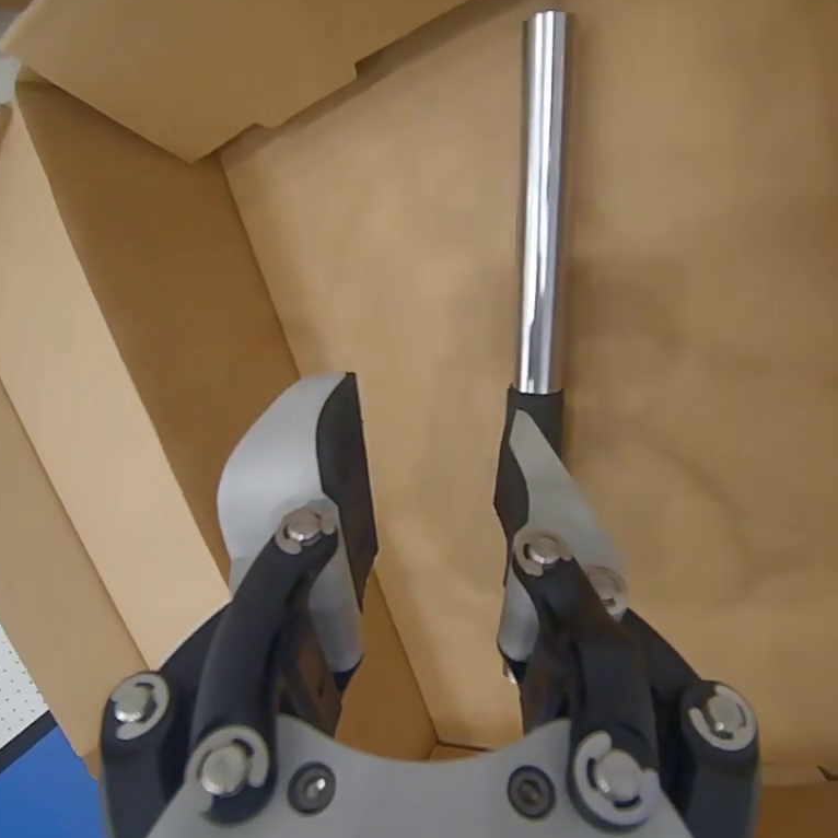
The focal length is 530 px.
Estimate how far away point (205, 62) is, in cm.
14.5
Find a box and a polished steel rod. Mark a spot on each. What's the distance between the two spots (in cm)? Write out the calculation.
Box: at (834, 328), depth ≈ 14.2 cm
Polished steel rod: at (547, 32), depth ≈ 13.5 cm
Offset across the image ≈ 11.3 cm
Depth offset = 14.2 − 13.5 = 0.7 cm
Distance = √(offset across the image² + depth offset²) = √(11.3² + 0.7²) = 11.3 cm
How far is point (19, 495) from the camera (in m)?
0.282
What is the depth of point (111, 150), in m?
0.160
